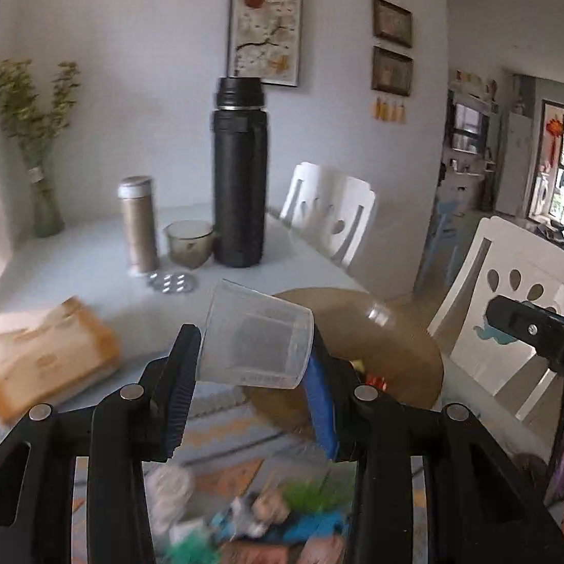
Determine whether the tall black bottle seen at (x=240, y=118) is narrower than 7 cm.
no

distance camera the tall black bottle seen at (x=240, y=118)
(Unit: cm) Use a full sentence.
Relative to the camera, the tall black bottle seen at (x=240, y=118) sits at a depth of 53 cm.

